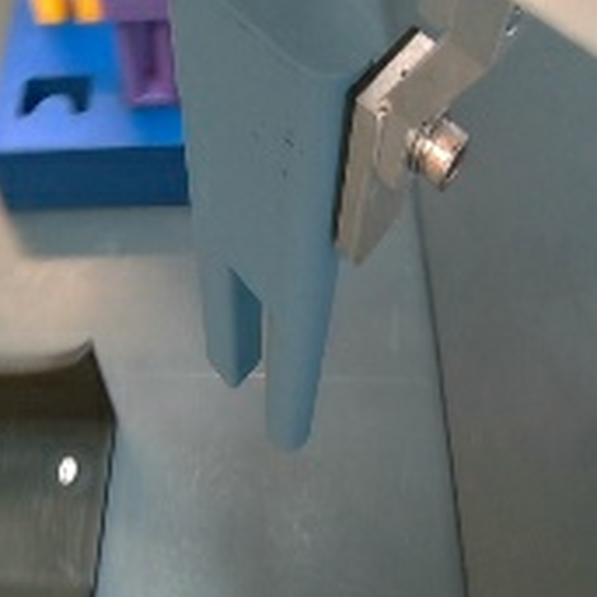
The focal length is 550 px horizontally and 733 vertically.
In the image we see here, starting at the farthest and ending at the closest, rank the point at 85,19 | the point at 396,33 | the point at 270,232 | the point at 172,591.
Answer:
the point at 396,33 > the point at 85,19 > the point at 172,591 > the point at 270,232

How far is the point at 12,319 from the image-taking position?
0.36 metres

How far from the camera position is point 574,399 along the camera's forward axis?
11.88 inches

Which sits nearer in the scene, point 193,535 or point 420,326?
point 193,535

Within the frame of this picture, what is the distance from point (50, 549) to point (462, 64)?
0.967ft

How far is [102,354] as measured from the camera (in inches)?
14.10

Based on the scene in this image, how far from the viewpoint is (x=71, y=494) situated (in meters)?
0.31

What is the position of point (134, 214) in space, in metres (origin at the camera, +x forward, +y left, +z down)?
(0.406, 0.126, -0.048)

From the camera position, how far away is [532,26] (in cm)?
39.2

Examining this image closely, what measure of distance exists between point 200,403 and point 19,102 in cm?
21.3

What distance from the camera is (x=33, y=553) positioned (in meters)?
0.30

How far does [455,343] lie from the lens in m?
0.36

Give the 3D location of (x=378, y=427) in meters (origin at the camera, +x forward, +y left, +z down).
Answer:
(0.355, -0.050, 0.061)

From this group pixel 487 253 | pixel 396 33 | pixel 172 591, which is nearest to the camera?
pixel 172 591

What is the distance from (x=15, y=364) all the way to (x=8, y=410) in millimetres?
43

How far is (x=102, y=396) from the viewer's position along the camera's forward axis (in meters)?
0.31

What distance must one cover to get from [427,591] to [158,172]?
0.27m

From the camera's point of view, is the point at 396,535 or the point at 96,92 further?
the point at 96,92

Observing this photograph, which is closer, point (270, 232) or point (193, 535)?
point (270, 232)

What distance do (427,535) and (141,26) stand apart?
297 millimetres

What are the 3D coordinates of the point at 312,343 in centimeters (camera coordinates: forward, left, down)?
(17.6, -0.4, 1.1)

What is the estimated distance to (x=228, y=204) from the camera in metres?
0.15

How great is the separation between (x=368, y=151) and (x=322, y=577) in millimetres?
249
